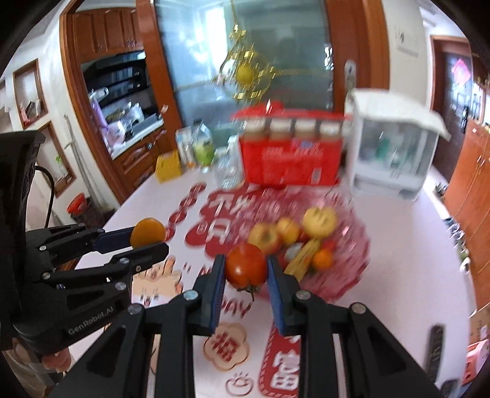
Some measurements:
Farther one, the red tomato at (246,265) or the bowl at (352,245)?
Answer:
bowl
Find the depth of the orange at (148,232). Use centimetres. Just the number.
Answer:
14.4
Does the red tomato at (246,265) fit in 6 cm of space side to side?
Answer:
yes
